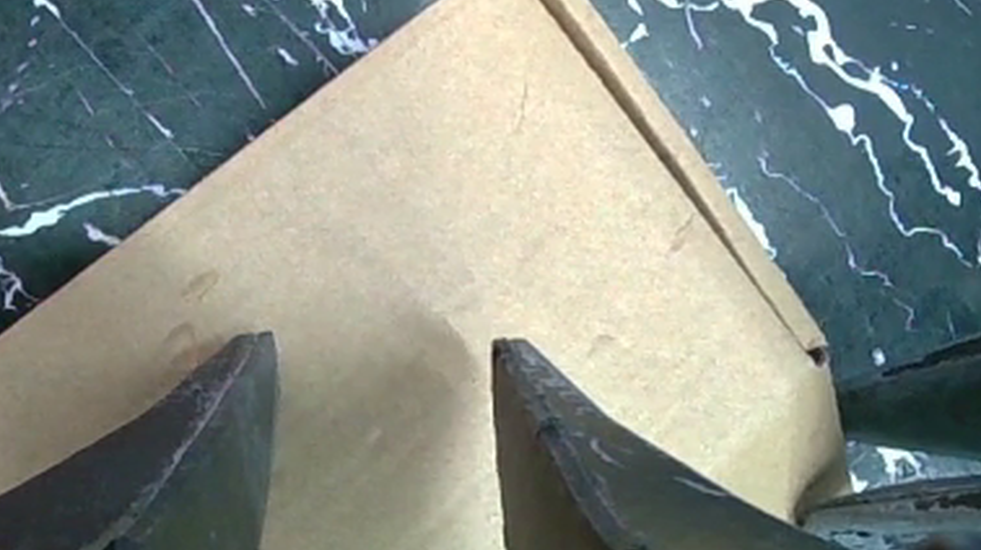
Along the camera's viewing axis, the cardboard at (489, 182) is 7 in out.
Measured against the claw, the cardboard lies right.
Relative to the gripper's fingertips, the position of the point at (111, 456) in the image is lower.
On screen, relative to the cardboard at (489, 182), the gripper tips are lower.
